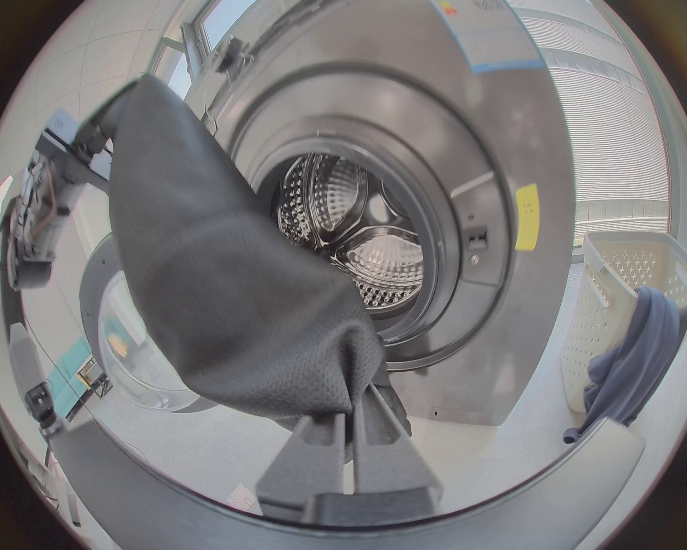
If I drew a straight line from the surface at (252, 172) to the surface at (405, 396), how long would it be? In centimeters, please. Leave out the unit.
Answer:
50.5
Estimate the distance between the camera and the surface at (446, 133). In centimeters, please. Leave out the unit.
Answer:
11.5
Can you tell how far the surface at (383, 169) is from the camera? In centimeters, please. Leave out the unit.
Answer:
15.6
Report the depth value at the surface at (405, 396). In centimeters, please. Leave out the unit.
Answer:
34.4
